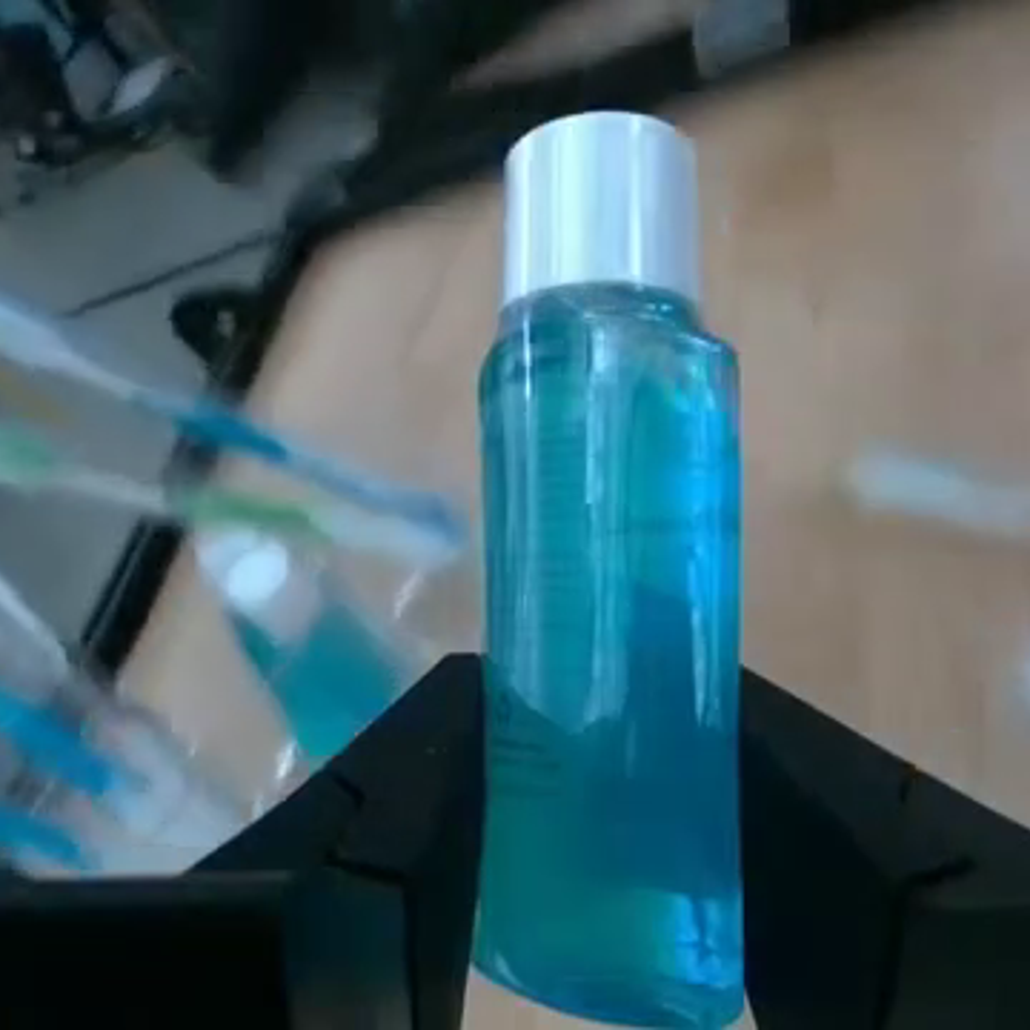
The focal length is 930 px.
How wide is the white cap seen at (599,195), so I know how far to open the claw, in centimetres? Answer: 2.0 cm wide.
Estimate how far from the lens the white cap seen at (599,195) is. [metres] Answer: 0.093 m or so.
